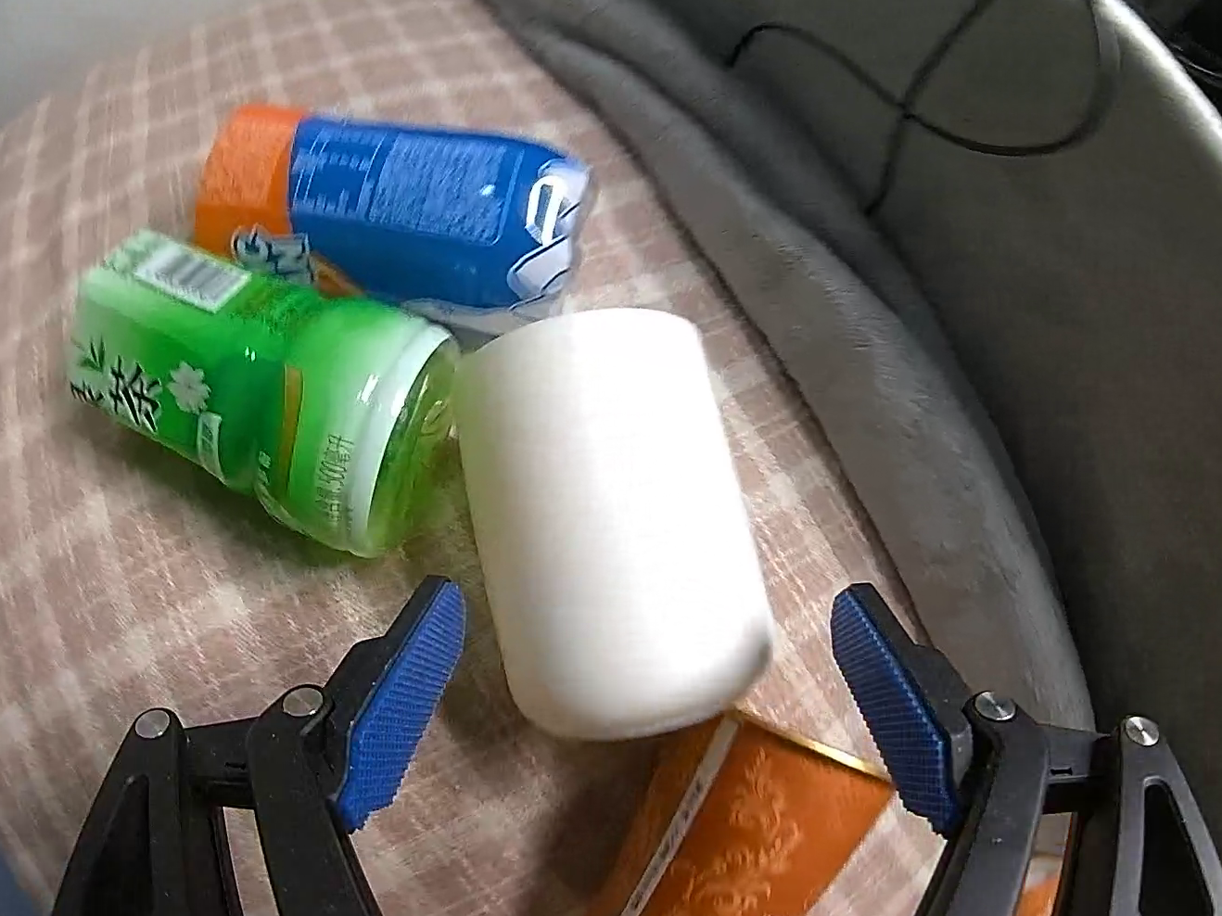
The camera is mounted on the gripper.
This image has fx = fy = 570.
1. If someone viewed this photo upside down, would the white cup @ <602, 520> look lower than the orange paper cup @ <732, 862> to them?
yes
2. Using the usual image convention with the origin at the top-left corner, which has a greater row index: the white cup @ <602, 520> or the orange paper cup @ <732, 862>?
the orange paper cup
